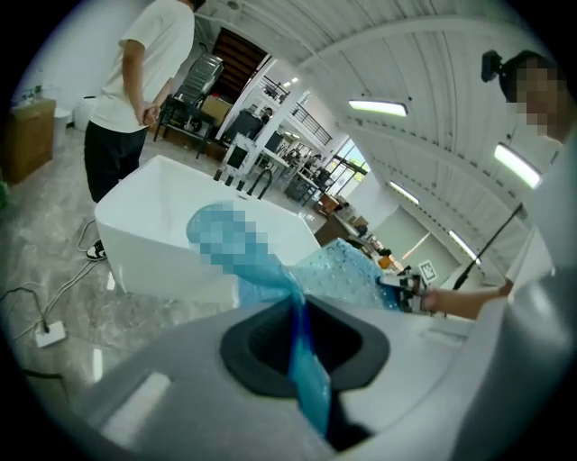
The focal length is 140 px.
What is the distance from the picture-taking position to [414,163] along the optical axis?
2864 mm

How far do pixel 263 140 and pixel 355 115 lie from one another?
8.989ft

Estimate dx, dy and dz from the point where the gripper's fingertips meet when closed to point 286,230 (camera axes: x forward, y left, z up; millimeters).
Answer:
(1419, 105, 52)

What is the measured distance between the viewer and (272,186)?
4.301 meters

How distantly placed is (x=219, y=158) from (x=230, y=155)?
2.231 feet

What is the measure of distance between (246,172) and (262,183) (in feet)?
2.186

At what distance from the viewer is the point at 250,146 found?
108.20 inches

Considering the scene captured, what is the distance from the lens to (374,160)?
498.7cm

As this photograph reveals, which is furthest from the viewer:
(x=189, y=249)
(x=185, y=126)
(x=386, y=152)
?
(x=386, y=152)

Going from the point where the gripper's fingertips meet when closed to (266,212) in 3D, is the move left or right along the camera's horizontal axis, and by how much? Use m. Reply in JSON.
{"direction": "left", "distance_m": 0.320}

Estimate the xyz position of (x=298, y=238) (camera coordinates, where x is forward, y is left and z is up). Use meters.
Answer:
(1.568, -0.046, -0.085)

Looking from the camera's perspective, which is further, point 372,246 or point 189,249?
point 372,246

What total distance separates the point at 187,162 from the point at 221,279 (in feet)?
8.797

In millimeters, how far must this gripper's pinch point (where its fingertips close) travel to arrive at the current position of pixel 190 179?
1340

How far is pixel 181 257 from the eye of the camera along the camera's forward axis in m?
0.568

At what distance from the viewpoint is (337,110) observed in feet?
10.404

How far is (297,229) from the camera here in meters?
1.634

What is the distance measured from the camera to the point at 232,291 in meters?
0.923

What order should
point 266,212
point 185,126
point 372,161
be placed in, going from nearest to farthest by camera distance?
point 266,212, point 185,126, point 372,161

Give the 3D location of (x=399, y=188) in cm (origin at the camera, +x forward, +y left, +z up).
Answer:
(434.0, -400.3, 162.1)

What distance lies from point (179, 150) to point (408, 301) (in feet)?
12.976

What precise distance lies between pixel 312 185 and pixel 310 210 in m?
1.111

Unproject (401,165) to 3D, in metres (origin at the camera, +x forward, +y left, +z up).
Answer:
(3.545, -3.497, 2.163)

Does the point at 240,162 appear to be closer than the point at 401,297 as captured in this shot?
No

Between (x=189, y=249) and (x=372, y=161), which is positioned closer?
(x=189, y=249)

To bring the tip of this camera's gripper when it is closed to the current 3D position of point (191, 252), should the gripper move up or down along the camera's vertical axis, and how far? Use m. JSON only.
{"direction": "down", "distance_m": 0.054}

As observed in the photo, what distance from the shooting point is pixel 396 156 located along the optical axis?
3.376 m
